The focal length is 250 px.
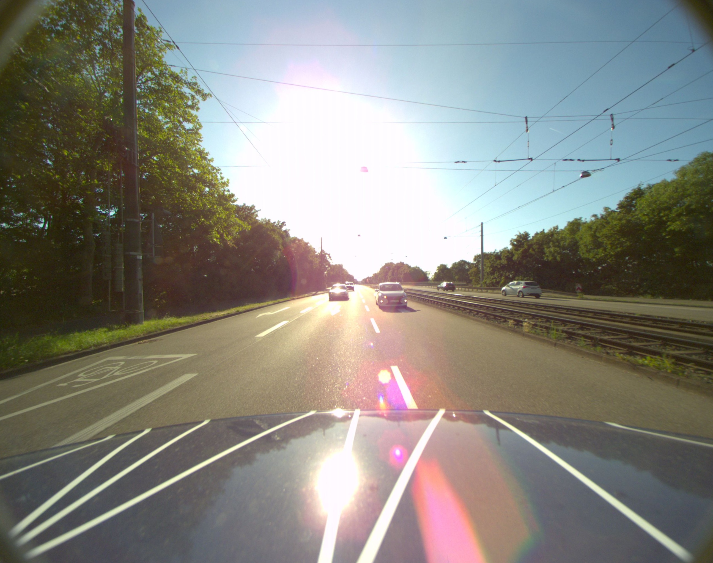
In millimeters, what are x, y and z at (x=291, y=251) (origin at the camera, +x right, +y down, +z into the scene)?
(-10177, -5063, 38360)

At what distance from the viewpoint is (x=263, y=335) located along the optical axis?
27.2 feet

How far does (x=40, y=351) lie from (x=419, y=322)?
415 inches

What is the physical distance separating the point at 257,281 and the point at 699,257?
35.8 meters

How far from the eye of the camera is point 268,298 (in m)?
26.6

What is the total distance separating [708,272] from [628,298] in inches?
173

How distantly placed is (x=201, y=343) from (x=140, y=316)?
146 inches

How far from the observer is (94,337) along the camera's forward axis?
303 inches

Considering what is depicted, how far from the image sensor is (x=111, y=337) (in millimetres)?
7658

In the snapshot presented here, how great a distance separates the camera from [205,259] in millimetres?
19640

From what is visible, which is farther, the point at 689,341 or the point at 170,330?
the point at 170,330

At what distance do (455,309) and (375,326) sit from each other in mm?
6377

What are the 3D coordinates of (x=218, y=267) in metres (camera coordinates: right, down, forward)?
(-11.75, -1.43, 21.10)

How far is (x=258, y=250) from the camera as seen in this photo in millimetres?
26835

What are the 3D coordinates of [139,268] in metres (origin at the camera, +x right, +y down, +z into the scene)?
(-7.95, -0.58, 9.09)

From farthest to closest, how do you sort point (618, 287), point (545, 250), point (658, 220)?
point (545, 250), point (618, 287), point (658, 220)

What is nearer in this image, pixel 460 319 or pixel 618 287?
pixel 460 319

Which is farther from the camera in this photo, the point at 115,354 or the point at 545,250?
the point at 545,250

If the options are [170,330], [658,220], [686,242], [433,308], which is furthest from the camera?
[658,220]

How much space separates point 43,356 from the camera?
5.40m

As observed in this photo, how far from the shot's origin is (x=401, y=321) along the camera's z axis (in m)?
10.2

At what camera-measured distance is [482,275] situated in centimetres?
4551

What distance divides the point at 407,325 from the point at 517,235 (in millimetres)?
38501
